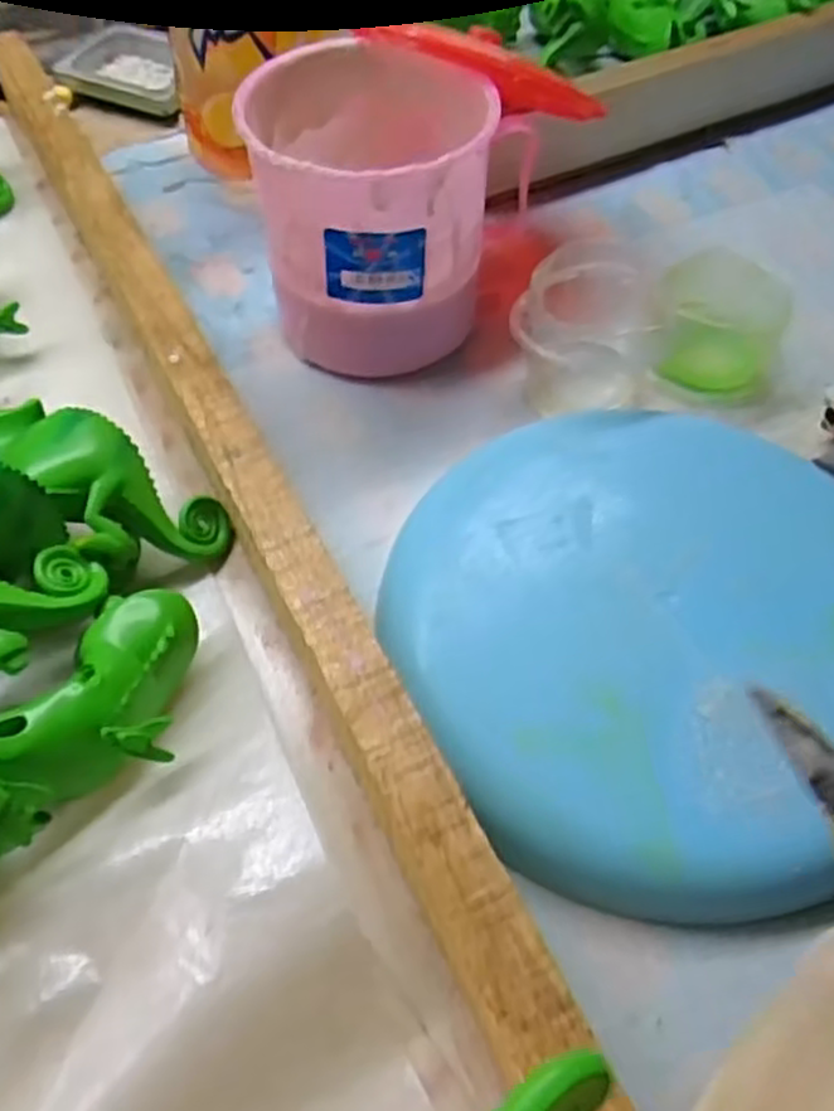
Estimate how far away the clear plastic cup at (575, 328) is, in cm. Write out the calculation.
Edge pixels: (584, 239), (584, 411)
Actual size ≈ 7.1 cm
Size in the image = 411 - 239 = 172 px
Focal length ≈ 890 px
Depth = focal length * actual size / size in the image = 890 * 7.1 / 172 = 36.7 cm
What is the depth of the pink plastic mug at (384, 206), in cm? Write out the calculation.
Edge pixels: (382, 43), (382, 379)
Actual size ≈ 14.0 cm
Size in the image = 379 - 43 = 336 px
Depth = focal length * actual size / size in the image = 890 * 14.0 / 336 = 37.1 cm
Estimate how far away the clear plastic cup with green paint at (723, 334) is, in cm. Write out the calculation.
Edge pixels: (722, 249), (722, 401)
Actual size ≈ 6.4 cm
Size in the image = 401 - 249 = 152 px
Depth = focal length * actual size / size in the image = 890 * 6.4 / 152 = 37.5 cm
